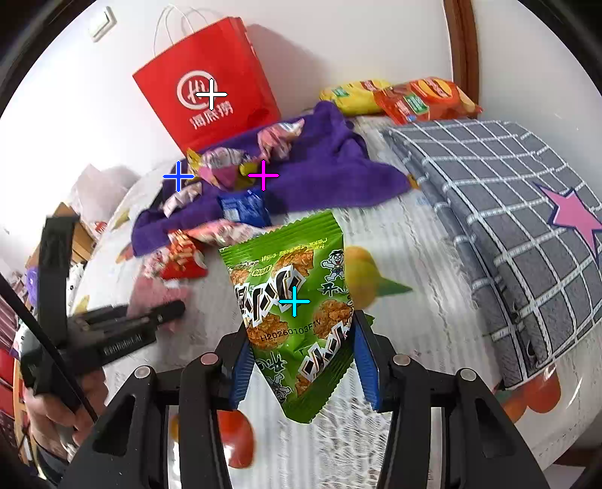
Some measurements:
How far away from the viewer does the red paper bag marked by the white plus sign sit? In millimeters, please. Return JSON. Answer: {"result_mm": 332}
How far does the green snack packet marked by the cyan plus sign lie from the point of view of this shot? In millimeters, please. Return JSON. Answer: {"result_mm": 93}
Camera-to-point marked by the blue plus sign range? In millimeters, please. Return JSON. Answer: {"result_mm": 382}
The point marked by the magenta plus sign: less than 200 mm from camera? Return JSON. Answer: {"result": false}
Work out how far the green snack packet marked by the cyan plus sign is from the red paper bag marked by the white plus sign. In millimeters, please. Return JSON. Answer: {"result_mm": 436}
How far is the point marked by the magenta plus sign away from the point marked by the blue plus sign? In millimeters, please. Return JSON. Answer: {"result_mm": 199}
